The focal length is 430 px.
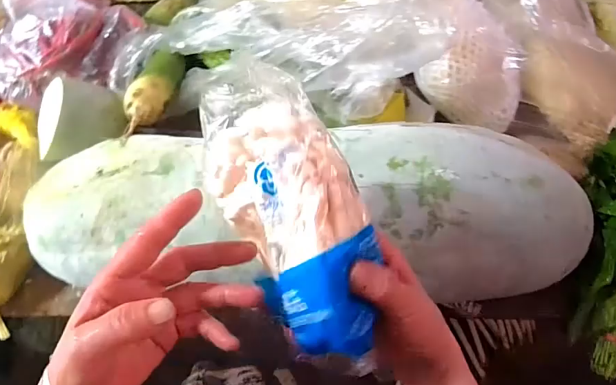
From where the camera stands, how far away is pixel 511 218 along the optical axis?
406 mm

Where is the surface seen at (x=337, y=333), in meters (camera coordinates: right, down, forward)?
(0.020, 0.084, 0.249)

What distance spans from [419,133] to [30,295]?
1.887ft

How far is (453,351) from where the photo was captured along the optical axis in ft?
0.98

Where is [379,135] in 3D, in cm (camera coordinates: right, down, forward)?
(7.5, -5.9, 42.8)

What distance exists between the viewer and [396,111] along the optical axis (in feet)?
1.73

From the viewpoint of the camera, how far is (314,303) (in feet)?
0.82

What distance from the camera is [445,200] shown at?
0.40 meters

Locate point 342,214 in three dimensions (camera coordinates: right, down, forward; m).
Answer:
(0.021, 0.013, 0.258)

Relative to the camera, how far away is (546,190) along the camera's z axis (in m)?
0.42

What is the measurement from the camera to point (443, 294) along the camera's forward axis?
0.41 metres

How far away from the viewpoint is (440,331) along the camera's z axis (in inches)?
11.56

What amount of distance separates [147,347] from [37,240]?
272mm

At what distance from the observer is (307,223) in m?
0.25

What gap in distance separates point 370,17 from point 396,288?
25.3cm
